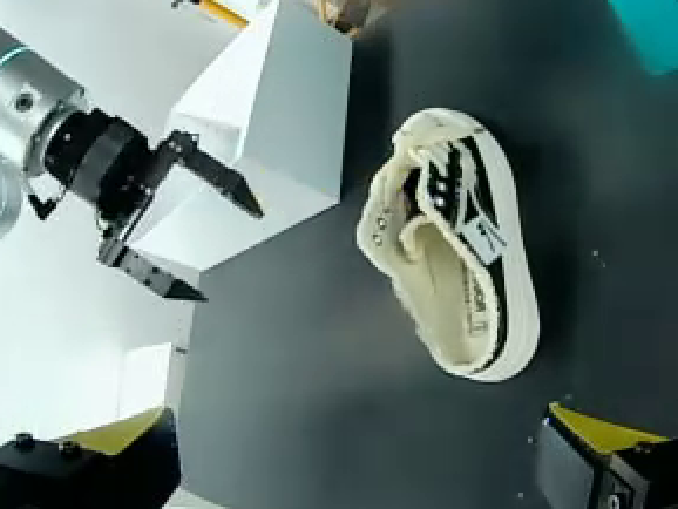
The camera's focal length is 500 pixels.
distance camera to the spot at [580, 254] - 33.6 centimeters
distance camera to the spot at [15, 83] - 33.3 centimeters
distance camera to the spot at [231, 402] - 66.1 centimeters
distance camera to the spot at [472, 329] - 36.2 centimeters
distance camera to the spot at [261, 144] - 54.2 centimeters
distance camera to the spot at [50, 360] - 139.1 centimeters
